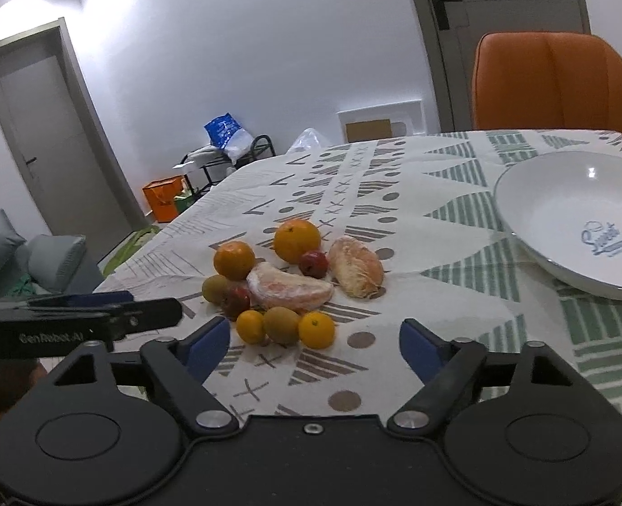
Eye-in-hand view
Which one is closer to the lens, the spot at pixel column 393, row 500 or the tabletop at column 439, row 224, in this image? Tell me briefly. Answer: The spot at pixel column 393, row 500.
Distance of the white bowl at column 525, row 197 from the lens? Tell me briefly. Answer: About 24.8 centimeters.
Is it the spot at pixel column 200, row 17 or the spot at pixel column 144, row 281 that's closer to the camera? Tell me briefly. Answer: Should be the spot at pixel column 144, row 281.
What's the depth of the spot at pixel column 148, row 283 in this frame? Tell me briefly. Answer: Somewhere near 35.6 centimeters.
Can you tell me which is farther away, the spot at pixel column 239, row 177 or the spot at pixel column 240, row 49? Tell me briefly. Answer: the spot at pixel column 240, row 49
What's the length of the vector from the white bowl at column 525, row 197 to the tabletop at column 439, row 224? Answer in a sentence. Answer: It's about 8.4 centimeters.
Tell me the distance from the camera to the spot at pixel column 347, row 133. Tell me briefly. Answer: Roughly 170.2 centimeters from the viewpoint.
